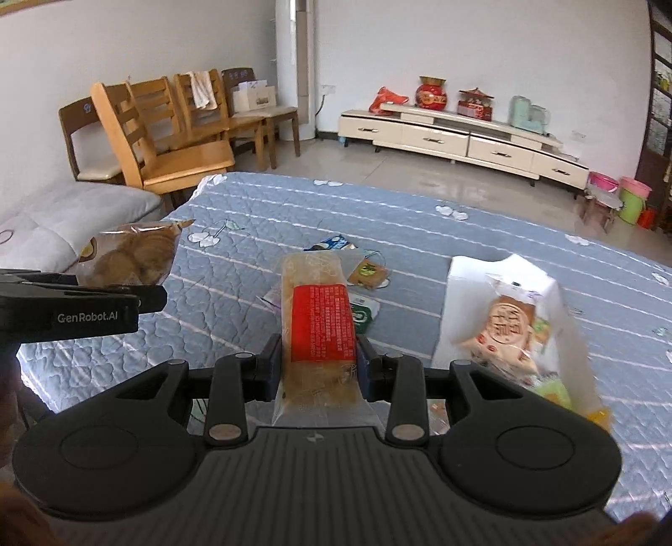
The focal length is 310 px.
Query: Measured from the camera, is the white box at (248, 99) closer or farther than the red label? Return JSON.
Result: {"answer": "farther"}
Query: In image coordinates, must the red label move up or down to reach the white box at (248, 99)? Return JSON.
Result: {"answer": "up"}
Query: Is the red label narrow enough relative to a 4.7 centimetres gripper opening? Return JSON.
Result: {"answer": true}
